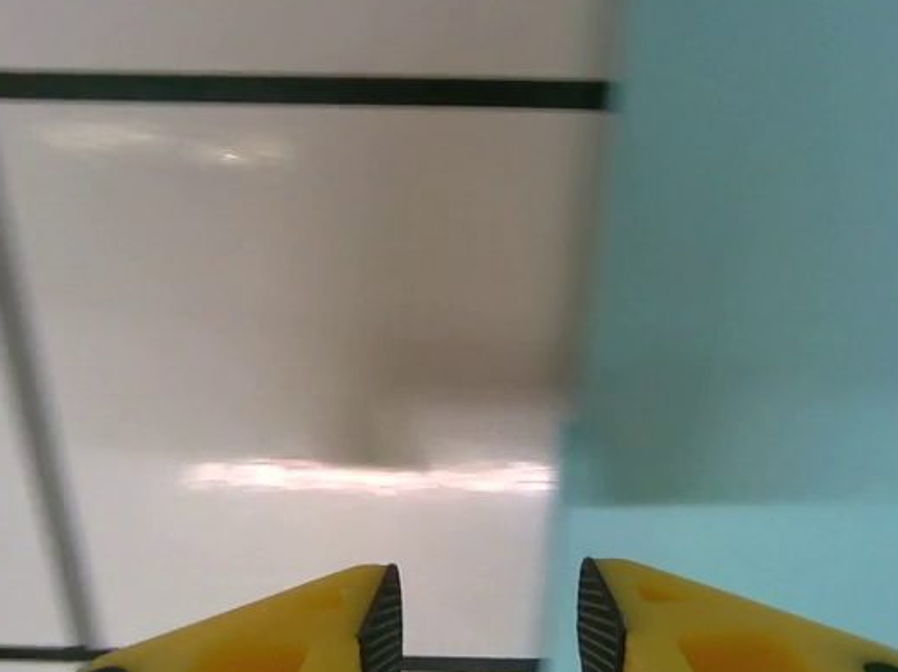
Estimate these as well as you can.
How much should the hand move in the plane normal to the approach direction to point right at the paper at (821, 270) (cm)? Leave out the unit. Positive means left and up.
[-5.0, 3.7]
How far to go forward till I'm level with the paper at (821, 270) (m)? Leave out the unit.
0.028
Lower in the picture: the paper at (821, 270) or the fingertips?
the fingertips
